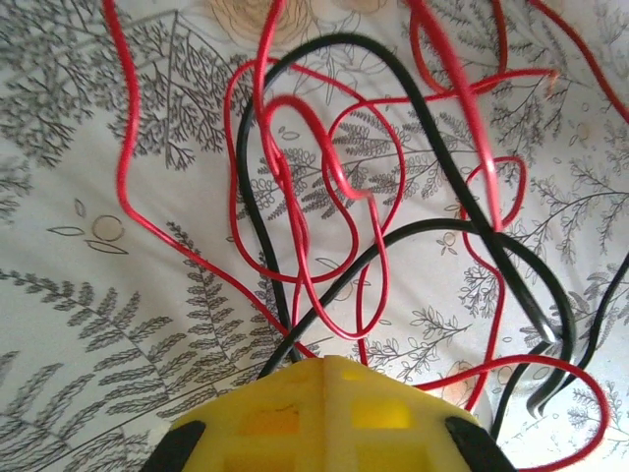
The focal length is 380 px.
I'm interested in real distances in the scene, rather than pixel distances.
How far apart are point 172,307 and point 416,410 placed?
0.238ft

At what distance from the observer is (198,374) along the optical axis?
0.110 meters

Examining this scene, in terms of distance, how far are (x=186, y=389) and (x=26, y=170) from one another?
71 millimetres

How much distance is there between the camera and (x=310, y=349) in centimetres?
12.5

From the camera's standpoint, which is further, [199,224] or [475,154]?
[475,154]

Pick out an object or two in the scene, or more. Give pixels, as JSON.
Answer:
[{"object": "cables", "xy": [283, 170]}]

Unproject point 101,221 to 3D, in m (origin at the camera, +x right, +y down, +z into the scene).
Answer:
(-0.058, -0.004, 0.102)

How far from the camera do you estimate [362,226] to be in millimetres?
136

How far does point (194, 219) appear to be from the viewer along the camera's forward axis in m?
0.112

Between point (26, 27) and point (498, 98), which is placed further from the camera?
point (498, 98)

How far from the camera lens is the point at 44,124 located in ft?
0.322

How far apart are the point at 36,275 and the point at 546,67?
22.4cm

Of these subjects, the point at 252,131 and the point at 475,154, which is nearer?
the point at 252,131

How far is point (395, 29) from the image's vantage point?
0.486 feet

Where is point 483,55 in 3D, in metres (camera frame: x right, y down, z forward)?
(0.073, -0.080, 0.168)

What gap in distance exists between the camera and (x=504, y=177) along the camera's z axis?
16.8cm

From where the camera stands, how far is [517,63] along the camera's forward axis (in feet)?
0.580

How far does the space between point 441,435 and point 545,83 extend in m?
0.189
